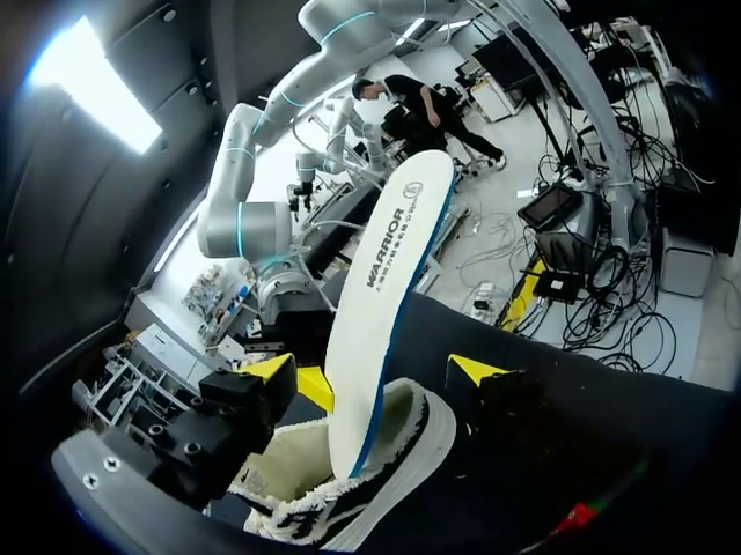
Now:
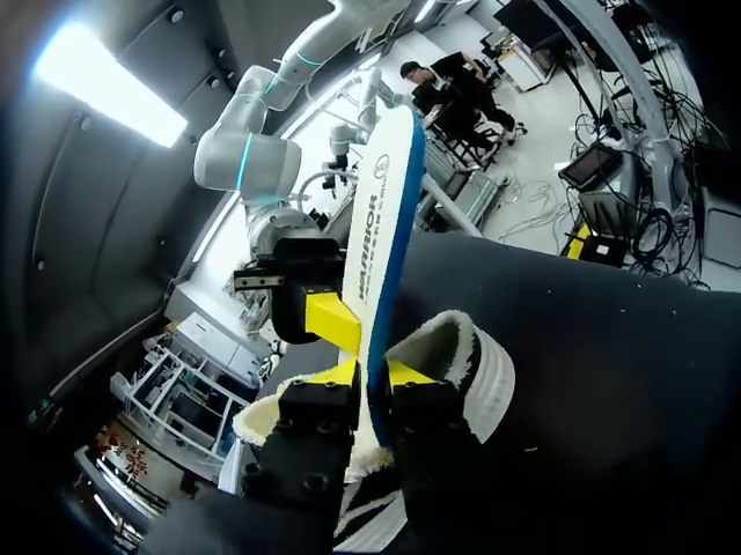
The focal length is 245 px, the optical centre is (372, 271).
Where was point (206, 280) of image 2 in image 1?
[166, 291]
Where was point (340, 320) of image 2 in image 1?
[318, 387]
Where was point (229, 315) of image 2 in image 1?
[188, 328]
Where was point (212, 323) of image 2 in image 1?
[171, 335]
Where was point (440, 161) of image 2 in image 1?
hidden
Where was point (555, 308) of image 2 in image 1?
hidden
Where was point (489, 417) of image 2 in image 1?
[429, 454]
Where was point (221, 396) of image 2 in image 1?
[180, 411]
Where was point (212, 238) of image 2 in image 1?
[174, 249]
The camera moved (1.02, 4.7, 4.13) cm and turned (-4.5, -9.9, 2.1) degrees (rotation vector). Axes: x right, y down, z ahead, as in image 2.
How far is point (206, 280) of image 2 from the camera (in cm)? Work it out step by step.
In image 1: (166, 291)
Lens distortion: too large to triangulate
Depth by eye ≈ 422.1 cm
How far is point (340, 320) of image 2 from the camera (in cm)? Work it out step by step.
In image 1: (318, 387)
Lens distortion: too large to triangulate
Depth by eye ≈ 13.6 cm
